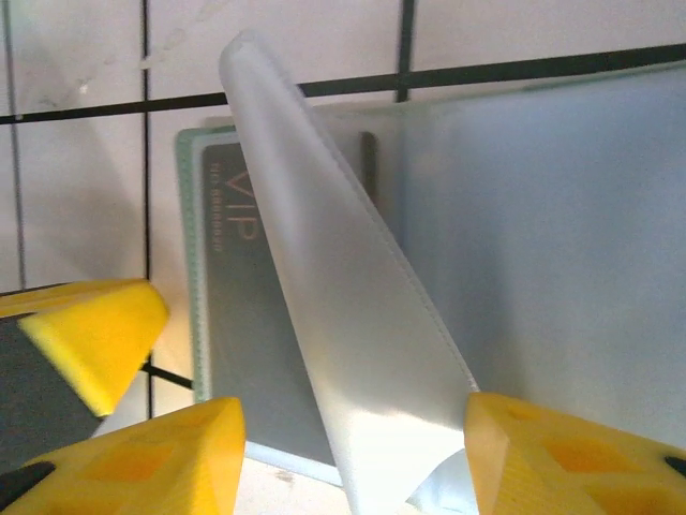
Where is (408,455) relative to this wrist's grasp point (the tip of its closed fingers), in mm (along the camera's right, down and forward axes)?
(14, 11, 7)

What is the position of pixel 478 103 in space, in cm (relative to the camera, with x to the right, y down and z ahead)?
(2.9, -3.4, 9.1)

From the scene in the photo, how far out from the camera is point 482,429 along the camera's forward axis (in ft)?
0.267

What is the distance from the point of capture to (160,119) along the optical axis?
14.9 centimetres

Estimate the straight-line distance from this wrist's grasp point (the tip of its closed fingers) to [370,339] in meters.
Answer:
0.018

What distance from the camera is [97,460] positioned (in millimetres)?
67

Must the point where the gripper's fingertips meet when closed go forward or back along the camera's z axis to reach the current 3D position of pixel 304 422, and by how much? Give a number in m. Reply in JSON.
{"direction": "forward", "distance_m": 0.021}

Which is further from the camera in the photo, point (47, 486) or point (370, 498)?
point (370, 498)

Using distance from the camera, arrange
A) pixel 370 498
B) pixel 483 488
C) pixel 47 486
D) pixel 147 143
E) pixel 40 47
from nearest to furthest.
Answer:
pixel 47 486, pixel 483 488, pixel 370 498, pixel 147 143, pixel 40 47

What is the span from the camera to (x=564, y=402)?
0.085m

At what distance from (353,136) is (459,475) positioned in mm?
83

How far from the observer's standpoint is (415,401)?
3.85 inches

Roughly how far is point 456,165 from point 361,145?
0.023 m

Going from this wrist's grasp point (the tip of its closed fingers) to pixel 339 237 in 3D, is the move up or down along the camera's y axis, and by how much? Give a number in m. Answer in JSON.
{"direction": "up", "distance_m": 0.040}

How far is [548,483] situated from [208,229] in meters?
0.102

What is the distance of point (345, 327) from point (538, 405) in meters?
0.045

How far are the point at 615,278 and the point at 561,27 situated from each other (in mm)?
52

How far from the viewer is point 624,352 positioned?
0.257 feet

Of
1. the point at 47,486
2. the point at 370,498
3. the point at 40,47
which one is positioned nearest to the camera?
the point at 47,486

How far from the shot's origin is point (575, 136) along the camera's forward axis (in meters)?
0.079

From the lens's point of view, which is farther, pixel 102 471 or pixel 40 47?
pixel 40 47

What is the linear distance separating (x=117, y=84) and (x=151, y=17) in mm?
29

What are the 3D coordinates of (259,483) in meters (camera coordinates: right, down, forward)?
(-0.028, 0.075, 0.143)

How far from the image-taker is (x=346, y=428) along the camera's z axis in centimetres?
10.3

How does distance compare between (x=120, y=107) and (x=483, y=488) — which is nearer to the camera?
(x=483, y=488)

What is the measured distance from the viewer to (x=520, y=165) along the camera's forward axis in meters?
0.084

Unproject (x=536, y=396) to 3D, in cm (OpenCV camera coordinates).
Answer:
(4.0, 2.8, 8.7)
